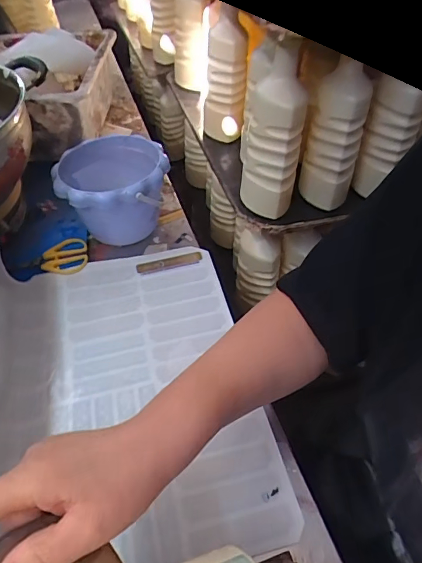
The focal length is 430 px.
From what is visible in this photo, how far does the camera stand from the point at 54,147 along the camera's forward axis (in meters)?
0.78

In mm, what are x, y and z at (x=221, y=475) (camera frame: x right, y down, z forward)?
(10, 187, 419)

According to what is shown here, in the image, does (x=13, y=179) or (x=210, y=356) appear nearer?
(x=210, y=356)

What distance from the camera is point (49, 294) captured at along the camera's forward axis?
586 mm

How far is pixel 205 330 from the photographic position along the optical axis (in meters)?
0.54

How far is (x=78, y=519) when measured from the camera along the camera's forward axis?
0.25 metres

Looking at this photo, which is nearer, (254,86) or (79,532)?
(79,532)

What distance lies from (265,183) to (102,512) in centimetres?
45.1

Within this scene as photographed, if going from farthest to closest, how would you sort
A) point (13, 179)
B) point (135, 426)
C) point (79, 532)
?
1. point (13, 179)
2. point (135, 426)
3. point (79, 532)

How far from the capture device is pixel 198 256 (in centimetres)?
62.1

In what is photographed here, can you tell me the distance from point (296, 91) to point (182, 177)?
72.4cm

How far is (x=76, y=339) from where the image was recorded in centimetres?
53.8

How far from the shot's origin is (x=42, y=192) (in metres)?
0.76

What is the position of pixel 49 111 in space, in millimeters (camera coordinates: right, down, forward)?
(-265, -280, 717)

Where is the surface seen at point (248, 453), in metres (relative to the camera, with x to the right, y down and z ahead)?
(0.037, 0.171, 0.432)

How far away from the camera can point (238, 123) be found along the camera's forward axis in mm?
779

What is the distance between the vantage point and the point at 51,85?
90.9 centimetres

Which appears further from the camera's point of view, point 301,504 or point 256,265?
point 256,265

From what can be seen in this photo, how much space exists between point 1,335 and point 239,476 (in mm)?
329

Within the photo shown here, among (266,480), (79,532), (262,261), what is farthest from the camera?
(262,261)

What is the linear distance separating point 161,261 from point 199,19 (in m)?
0.52

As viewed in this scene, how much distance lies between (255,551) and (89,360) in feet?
0.89

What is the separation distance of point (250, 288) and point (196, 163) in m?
0.49
